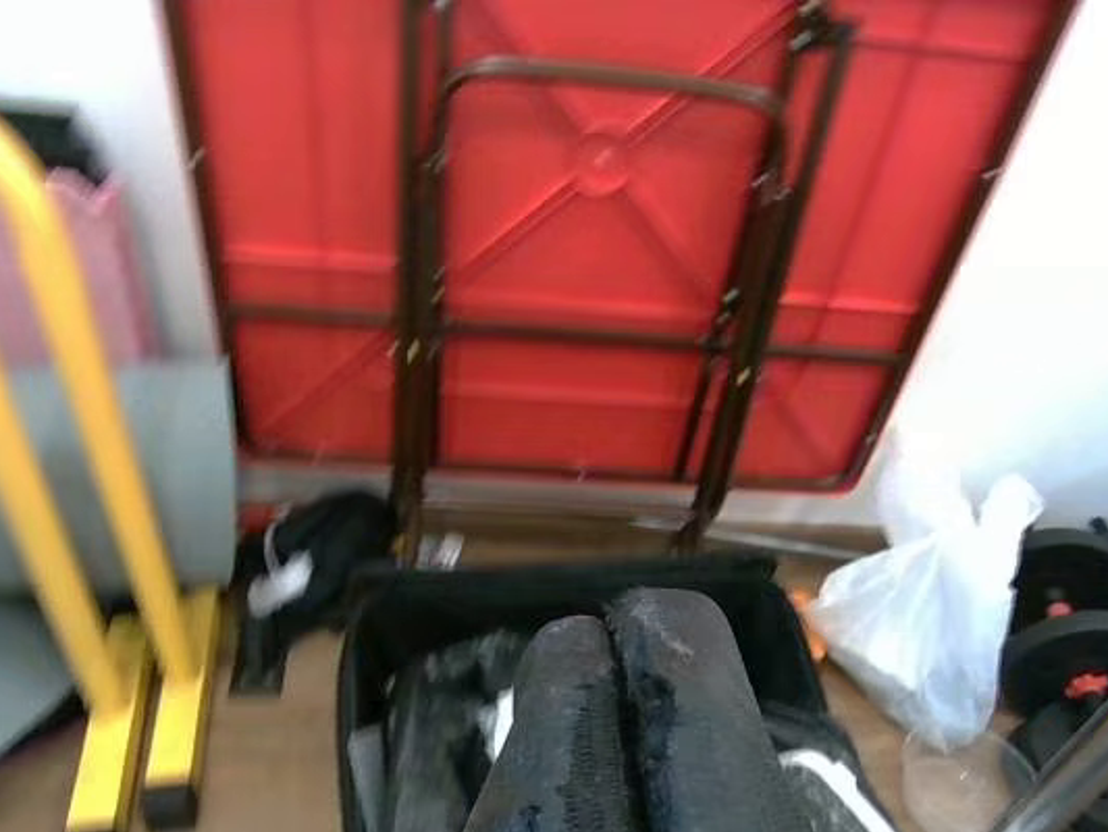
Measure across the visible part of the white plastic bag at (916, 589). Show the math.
True size ≈ 34.7 cm
Edge pixels: (888, 711), (946, 464)
Size in the image = √((946 − 888)² + (711 − 464)²) = 254 px
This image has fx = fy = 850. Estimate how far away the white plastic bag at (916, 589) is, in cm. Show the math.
Distance from the camera = focal length × true size ÷ size in the image = 850 × 34.7 ÷ 254 = 116.1 cm
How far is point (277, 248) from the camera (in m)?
0.931
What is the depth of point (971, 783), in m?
1.105
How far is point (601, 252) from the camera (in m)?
0.954
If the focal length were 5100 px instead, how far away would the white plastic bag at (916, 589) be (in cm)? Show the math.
Distance from the camera = focal length × true size ÷ size in the image = 5100 × 34.7 ÷ 254 = 696.7 cm
